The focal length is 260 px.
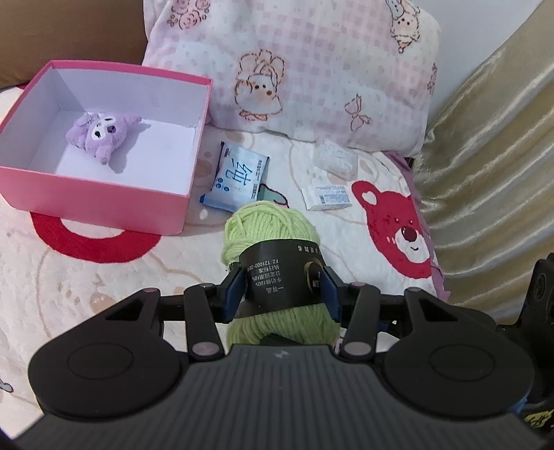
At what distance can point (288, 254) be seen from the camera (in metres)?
0.147

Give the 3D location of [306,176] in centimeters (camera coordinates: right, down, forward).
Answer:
(4.9, -6.8, 46.7)

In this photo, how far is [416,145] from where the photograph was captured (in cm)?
59.7

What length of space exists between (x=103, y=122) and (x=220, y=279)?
28.9cm

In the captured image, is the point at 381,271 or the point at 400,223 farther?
the point at 400,223

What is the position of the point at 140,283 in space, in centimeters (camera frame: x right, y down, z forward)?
(-16.9, 8.5, 27.1)

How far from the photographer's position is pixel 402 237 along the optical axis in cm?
48.5

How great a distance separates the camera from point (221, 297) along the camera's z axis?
0.103m

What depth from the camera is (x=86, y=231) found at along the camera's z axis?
0.267m

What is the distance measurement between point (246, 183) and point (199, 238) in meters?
0.108

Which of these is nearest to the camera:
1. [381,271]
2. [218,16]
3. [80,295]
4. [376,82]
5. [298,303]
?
[298,303]

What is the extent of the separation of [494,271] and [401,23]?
0.712 m

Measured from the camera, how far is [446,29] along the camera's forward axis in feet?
1.669

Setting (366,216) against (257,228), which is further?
(366,216)

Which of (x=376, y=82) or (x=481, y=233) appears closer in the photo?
(x=376, y=82)

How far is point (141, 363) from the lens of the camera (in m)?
0.050

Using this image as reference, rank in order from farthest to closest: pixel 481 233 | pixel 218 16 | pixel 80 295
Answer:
pixel 481 233, pixel 218 16, pixel 80 295

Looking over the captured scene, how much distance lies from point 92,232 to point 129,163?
12.0 centimetres

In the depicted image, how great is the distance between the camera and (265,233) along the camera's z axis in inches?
6.49

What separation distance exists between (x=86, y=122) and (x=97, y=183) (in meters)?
0.181

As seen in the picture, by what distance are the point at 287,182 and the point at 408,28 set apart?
17.32 inches

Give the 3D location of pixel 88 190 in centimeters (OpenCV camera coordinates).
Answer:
(-19.6, -2.3, 21.1)

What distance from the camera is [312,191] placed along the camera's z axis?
43.2 centimetres
